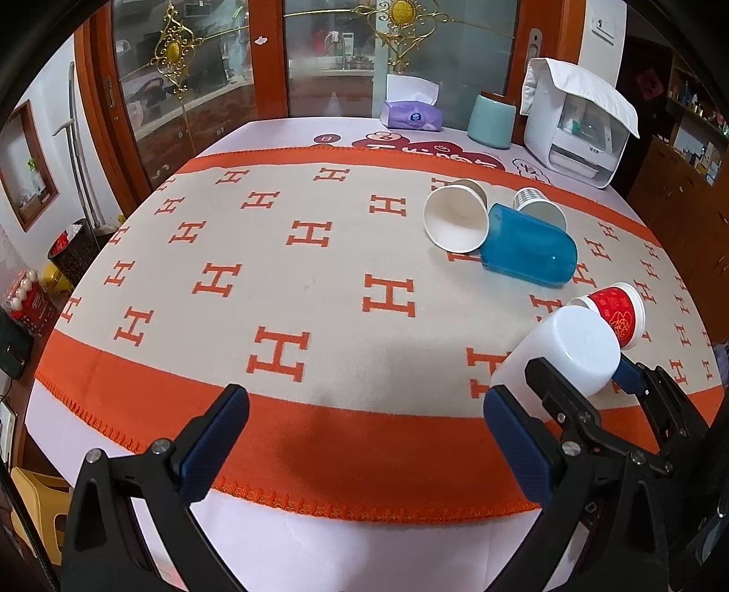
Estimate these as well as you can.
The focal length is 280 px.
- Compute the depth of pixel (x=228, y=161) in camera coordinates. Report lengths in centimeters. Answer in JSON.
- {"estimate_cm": 43.4}
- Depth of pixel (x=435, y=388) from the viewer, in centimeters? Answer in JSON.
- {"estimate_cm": 19.7}
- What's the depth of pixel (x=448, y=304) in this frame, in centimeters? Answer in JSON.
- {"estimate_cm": 24.4}
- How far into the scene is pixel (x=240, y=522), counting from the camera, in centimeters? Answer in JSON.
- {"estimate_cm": 13.1}
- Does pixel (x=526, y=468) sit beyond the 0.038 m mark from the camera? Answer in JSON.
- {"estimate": true}
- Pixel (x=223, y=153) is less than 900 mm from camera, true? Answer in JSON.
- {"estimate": true}
